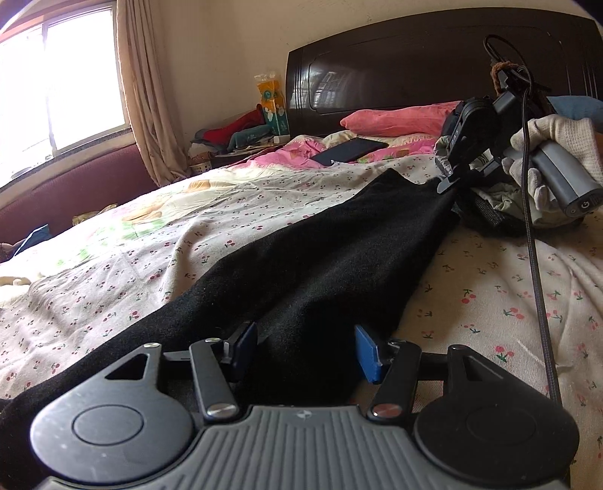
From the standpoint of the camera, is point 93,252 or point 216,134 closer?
point 93,252

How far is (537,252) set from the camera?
0.223 metres

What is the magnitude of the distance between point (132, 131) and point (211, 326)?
6.545 feet

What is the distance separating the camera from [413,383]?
71 millimetres

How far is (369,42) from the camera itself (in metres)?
0.941

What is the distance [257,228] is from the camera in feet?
1.169

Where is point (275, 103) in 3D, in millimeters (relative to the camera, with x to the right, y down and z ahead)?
(-173, -975, 1535)

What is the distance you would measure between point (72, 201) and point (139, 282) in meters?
1.804

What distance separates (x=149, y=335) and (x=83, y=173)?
201.5 cm

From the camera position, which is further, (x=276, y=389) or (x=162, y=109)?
(x=162, y=109)

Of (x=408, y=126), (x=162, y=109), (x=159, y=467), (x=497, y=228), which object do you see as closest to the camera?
(x=159, y=467)

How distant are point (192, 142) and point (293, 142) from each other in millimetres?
1093

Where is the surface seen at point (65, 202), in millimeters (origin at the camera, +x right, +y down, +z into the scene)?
(-1605, -394, 1355)

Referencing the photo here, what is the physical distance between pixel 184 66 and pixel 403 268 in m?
2.360

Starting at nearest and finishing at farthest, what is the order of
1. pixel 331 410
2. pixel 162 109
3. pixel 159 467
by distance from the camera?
pixel 159 467
pixel 331 410
pixel 162 109

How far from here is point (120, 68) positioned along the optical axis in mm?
1330

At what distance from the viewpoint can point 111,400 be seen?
0.054m

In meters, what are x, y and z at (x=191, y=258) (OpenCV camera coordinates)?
(-0.134, -0.003, 0.318)

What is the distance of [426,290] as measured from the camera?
0.675ft

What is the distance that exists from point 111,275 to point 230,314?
268mm

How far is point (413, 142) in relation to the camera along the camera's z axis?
679mm

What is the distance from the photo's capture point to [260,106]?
1644 millimetres

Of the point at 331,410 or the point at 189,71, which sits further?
the point at 189,71
